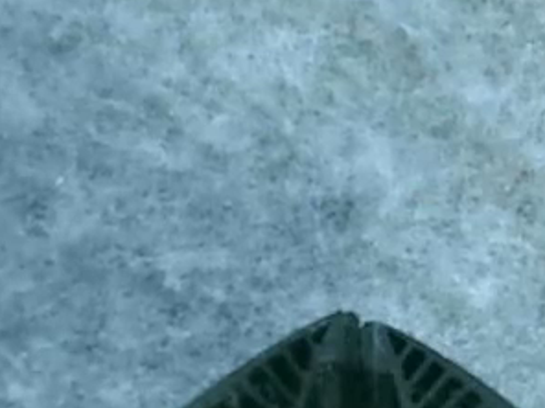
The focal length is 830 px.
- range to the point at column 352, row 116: 5.4 inches.
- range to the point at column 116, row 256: 5.4 inches.
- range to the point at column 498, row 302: 5.2 inches.
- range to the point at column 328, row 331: 4.7 inches.
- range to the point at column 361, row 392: 4.5 inches.
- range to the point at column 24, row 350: 5.4 inches.
